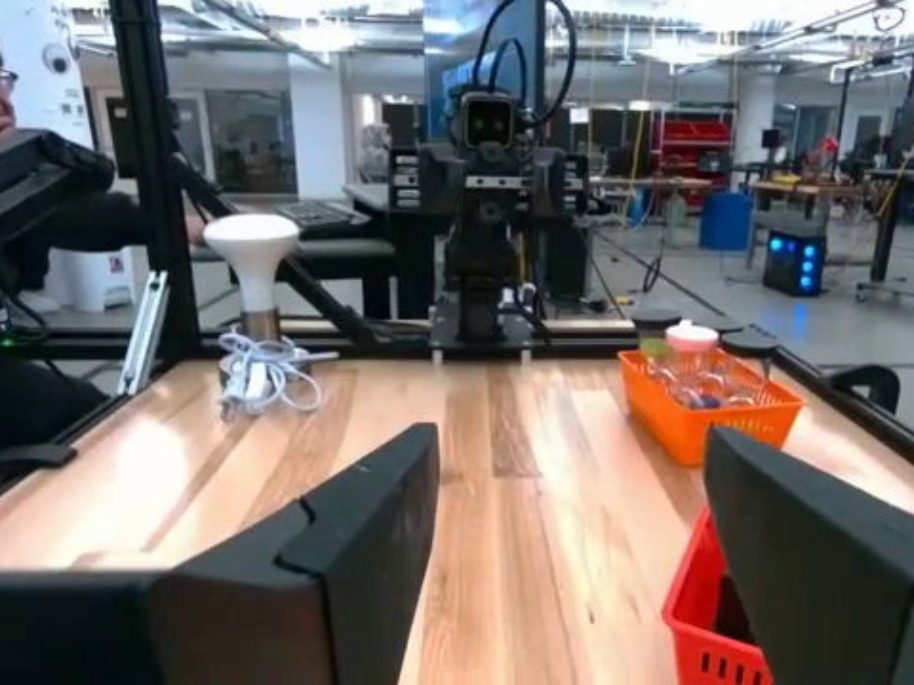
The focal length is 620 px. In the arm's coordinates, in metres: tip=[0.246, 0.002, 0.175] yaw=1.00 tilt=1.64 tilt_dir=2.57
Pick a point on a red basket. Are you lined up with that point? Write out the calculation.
Red basket: pixel (711, 657)
Where the gripper would land, going straight down: below the picture
Gap right in the picture ≈ 0.077 m
Gap up in the picture ≈ 0.114 m
Picture right, in the arm's axes = (cos(yaw), sin(yaw)) = (cos(1.00), sin(1.00)) = (0.540, 0.841)
Picture up, in the arm's axes = (-sin(yaw), cos(yaw)) = (-0.841, 0.540)
Move = gap right × picture right + gap up × picture up = 0.077 × (0.540, 0.841) + 0.114 × (-0.841, 0.540) = (-0.054, 0.126) m
New position = tip + move = (0.246, 0.002) + (-0.054, 0.126) = (0.192, 0.128) m
Length of the move = √((-0.054)² + 0.126²) = 0.137 m
Lined up (within 0.02 m)? 0.137 ≥ 0.02, so no
